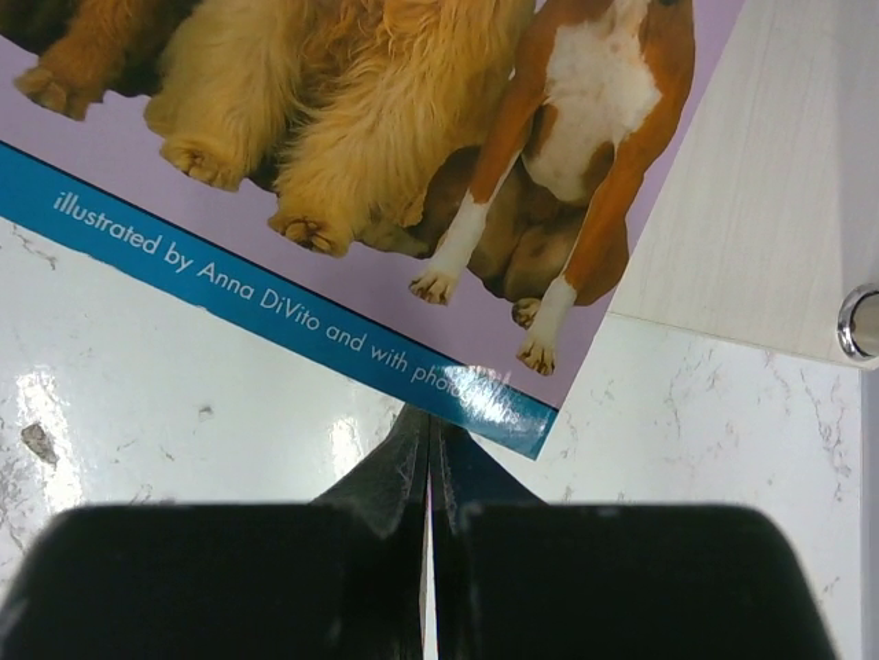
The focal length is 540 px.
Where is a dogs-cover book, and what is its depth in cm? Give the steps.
Location: (404, 189)
Endpoints: (28, 228), (642, 228)
Span in the image = 642 - 28 = 614 px
Actual span: about 11.9 cm
Distance = focal length * actual span / span in the image = 540 * 11.9 / 614 = 10.5 cm
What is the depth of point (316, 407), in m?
0.21
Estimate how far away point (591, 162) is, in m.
0.11
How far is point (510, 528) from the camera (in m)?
0.03
